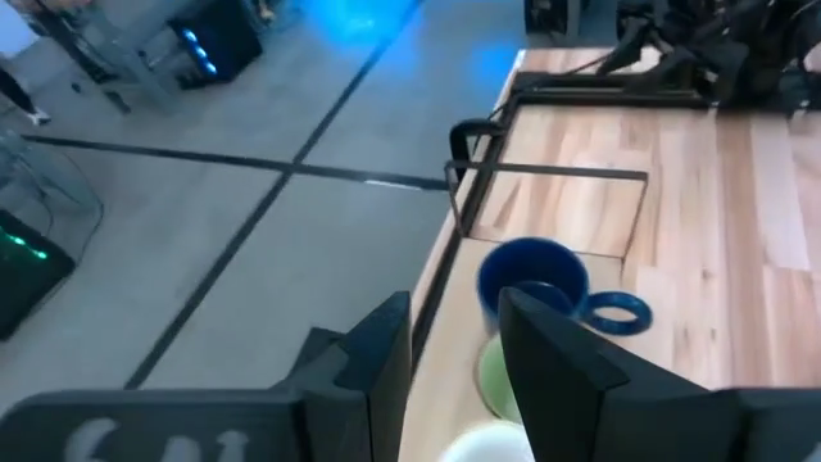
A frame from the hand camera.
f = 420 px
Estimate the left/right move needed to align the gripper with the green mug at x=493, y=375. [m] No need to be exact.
right 0.05 m
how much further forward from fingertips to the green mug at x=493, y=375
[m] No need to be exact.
0.19 m
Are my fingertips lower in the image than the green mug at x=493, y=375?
no
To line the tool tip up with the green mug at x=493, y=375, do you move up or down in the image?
down
